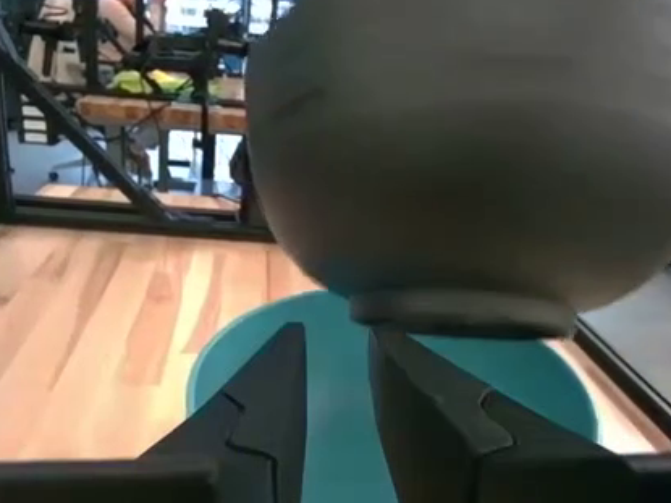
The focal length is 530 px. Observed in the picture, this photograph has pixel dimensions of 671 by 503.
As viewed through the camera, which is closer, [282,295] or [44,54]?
[282,295]

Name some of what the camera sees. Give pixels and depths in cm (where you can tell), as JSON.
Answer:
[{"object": "person", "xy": [130, 4], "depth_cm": 204.4}, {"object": "teal bowl", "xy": [345, 427]}]

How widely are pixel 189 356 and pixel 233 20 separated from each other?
1.65 metres

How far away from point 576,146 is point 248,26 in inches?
76.77

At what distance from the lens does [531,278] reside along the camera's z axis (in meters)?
0.13

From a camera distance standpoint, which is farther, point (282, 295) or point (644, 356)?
point (644, 356)

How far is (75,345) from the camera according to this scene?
478 mm

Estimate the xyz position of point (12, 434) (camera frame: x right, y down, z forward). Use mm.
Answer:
(-239, 135, 371)

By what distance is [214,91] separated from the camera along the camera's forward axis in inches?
69.41

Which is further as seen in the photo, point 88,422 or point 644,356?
point 644,356

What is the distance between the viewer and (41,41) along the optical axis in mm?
1805

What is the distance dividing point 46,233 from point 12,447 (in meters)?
0.40

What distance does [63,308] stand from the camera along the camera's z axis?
0.53m

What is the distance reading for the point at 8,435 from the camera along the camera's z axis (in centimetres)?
36.9

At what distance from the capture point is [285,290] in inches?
25.18

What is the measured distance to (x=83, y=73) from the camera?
1782 mm

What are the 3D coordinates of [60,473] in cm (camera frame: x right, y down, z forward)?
(-1.8, 1.4, 3.3)

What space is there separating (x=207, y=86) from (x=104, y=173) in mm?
1130
